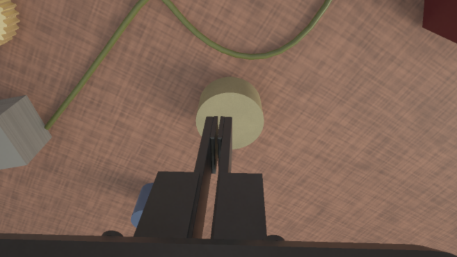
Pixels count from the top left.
Aligning with pixel 431,14. Lateral correction? Vertical correction? Tell me briefly. Jog 149 millimetres to the right and 29 millimetres up.
Would the gripper have to move left or right to meet pixel 8,98? Tell me briefly. Pretty sure it's left.
For alignment with pixel 119,219, how should the TCP move sideways and vertically in the tool frame? Reply in plain English. 128 millimetres to the left and 202 millimetres down, then it's aligned.
